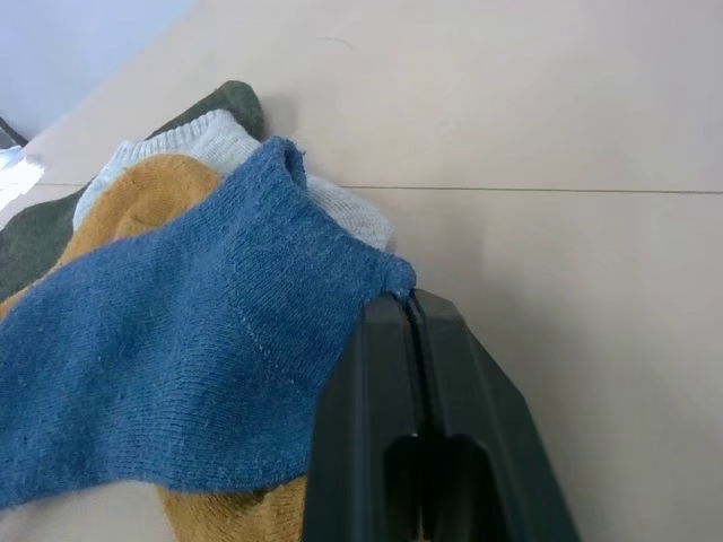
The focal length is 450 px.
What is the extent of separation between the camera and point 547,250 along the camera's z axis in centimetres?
11.3

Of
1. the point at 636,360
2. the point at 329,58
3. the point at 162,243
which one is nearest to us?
the point at 636,360

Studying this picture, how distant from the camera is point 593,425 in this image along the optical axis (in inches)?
3.32

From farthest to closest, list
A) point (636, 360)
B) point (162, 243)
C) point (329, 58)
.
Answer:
1. point (329, 58)
2. point (162, 243)
3. point (636, 360)

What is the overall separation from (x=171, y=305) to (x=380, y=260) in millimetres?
59

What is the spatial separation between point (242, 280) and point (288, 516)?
5.0 centimetres

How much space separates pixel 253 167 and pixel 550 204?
0.081m

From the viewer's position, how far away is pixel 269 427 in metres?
0.095

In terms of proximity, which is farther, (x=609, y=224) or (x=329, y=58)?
(x=329, y=58)

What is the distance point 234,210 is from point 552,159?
3.56 inches

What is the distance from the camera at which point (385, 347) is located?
0.230ft

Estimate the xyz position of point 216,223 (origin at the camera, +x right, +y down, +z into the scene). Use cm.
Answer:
(-3.8, -1.3, 11.7)

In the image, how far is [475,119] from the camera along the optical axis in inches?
6.09

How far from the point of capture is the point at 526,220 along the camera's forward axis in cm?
12.1

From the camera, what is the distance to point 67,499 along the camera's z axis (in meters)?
0.124

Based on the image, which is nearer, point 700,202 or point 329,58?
point 700,202

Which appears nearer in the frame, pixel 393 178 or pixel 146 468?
pixel 146 468

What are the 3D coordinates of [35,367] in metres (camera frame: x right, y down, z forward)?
(-0.094, 0.028, 0.128)

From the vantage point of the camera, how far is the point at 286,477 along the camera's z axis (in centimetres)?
9.0

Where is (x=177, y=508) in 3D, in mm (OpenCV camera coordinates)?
(-39, 51, 94)

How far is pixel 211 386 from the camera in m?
0.095

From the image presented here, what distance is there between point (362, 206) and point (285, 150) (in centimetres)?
2.6

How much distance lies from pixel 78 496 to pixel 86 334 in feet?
0.147
